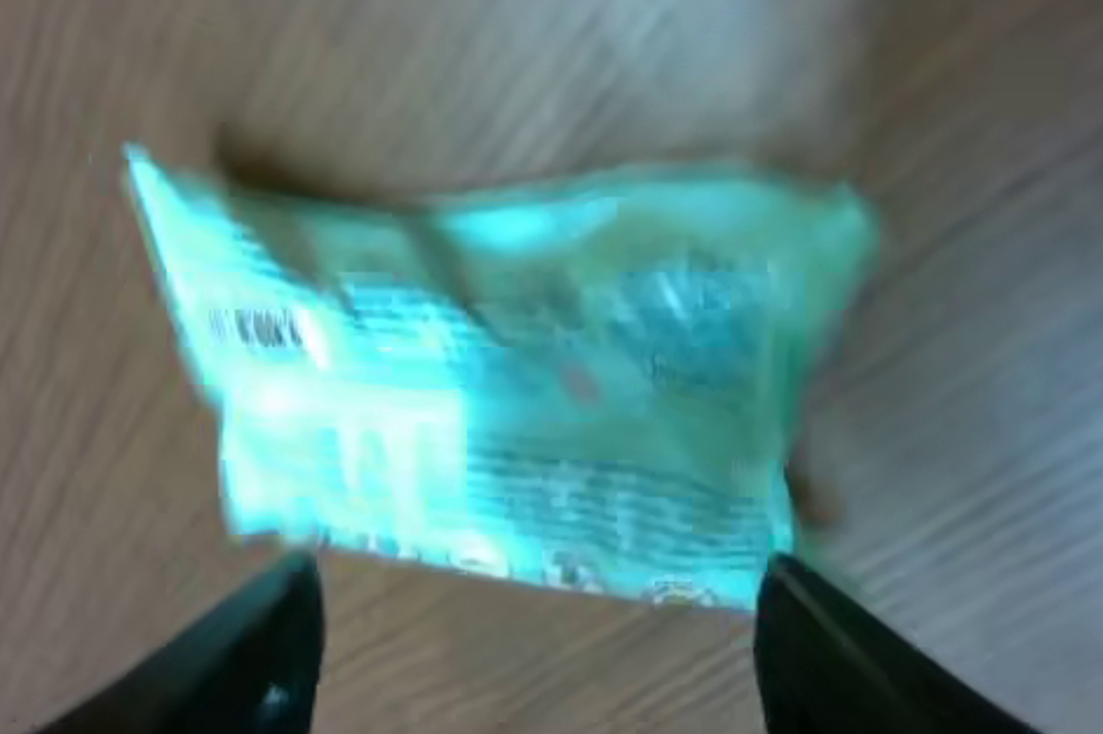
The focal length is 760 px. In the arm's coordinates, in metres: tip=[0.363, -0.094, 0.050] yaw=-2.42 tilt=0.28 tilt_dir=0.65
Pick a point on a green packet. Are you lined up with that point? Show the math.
Green packet: at (503, 364)
Going straight down, the gripper lands at: (607, 413)
Gap right in the image ≈ -0.019 m
Gap up in the image ≈ 0.007 m
Image right, in the arm's axes = (cos(yaw), sin(yaw)) = (cos(-2.42), sin(-2.42)) = (-0.751, -0.661)
Image up, in the arm's axes = (-sin(yaw), cos(yaw)) = (0.661, -0.751)
Move = gap right · image right + gap up · image up = -0.019 · (-0.751, -0.661) + 0.007 · (0.661, -0.751) = (0.019, 0.007) m
Goal = tip + move = (0.363, -0.094) + (0.019, 0.007) = (0.382, -0.087) m
Length of the move = √(0.019² + 0.007²) = 0.02025 m
Lined up (within 0.02 m)? 0.02025 ≥ 0.02, so no
